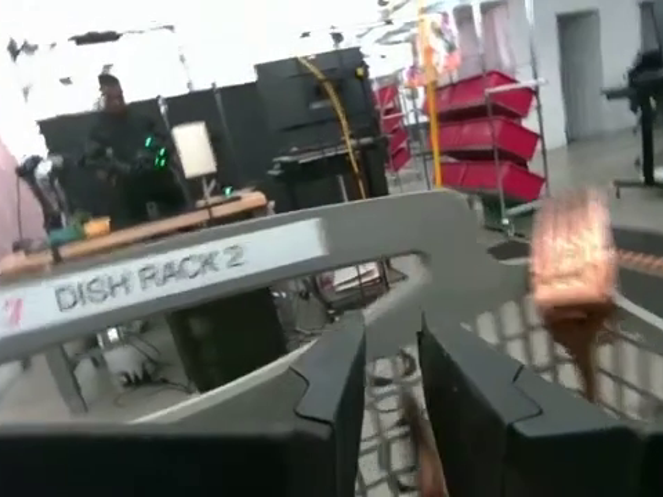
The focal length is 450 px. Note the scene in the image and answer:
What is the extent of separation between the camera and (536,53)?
10.452 ft

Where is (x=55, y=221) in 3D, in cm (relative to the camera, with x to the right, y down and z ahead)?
(-142.9, -13.9, 239.9)

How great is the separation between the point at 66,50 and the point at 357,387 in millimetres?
3294

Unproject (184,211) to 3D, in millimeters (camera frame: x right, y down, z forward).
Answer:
(-740, -184, 2309)

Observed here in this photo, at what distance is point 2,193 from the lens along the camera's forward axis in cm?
349.8

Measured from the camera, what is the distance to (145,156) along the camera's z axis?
259.5cm

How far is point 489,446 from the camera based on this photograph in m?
0.067

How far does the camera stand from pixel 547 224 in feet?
0.560

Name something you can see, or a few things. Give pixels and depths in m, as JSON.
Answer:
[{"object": "copper-coloured utensil handle", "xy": [571, 256], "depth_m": 0.156}]

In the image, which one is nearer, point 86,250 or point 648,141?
point 86,250

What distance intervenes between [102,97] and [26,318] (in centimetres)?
291.1

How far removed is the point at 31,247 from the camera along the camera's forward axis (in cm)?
228.4

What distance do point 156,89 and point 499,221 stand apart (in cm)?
263.7

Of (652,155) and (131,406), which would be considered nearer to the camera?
(131,406)

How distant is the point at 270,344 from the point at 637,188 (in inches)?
141.03

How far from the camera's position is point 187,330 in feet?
6.869

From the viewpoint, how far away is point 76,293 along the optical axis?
12.8cm
